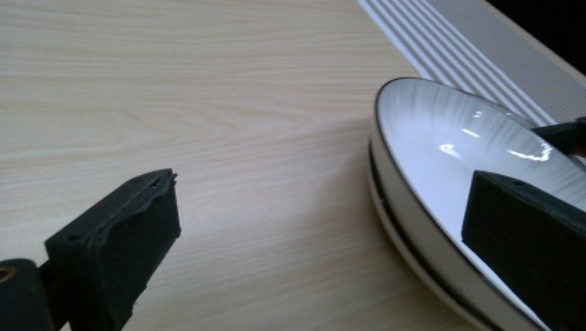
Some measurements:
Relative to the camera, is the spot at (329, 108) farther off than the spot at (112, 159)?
yes
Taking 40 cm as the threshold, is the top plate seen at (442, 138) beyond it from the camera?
no
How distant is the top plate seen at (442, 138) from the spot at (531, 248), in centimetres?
Close to 17.4 cm.
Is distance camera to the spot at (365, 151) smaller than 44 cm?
yes
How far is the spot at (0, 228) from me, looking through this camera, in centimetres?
That's 13.4 cm.
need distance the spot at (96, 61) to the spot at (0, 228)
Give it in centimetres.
My estimate is 12.6 cm.
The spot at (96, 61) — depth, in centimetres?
20.8 cm from the camera.
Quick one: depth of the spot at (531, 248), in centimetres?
Estimated at 7.2 cm.
